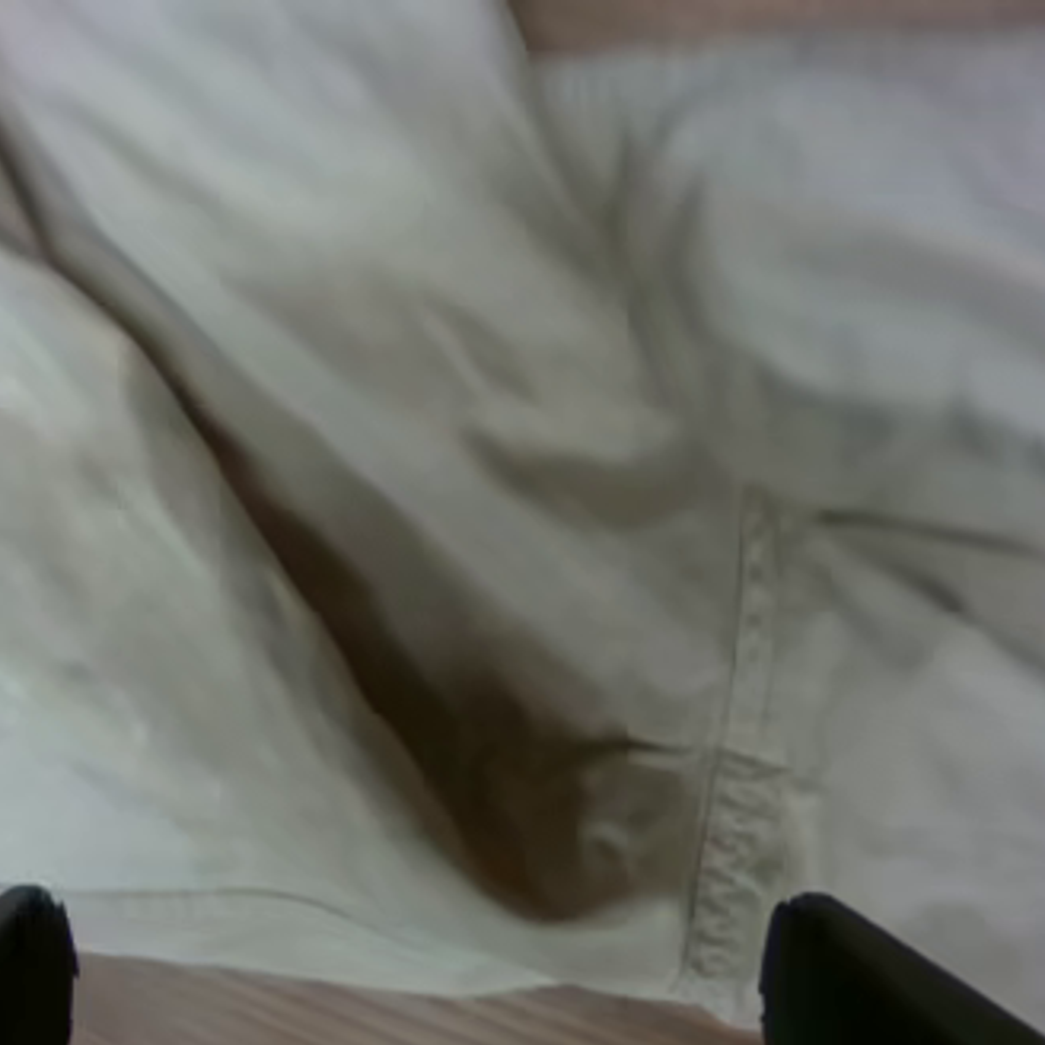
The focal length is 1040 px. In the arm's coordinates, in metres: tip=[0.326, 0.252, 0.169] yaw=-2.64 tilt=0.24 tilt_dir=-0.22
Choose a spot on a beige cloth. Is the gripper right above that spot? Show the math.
Beige cloth: pixel (782, 527)
Spot straight below the gripper: (543, 521)
Error right in the image: about 0.057 m
Error up in the image: about 0.003 m
Image right, in the arm's axes = (cos(yaw), sin(yaw)) = (cos(-2.64), sin(-2.64)) = (-0.877, -0.481)
Image up, in the arm's axes = (-sin(yaw), cos(yaw)) = (0.481, -0.877)
Move = error right * image right + error up * image up = 0.057 * (-0.877, -0.481) + 0.003 * (0.481, -0.877) = (-0.049, -0.030) m
New position = tip + move = (0.326, 0.252) + (-0.049, -0.030) = (0.277, 0.222) m
Length of the move = sqrt((-0.049)^2 + (-0.030)^2) = 0.057 m
Lined up (within 0.02 m)? 0.057 >= 0.02, so no
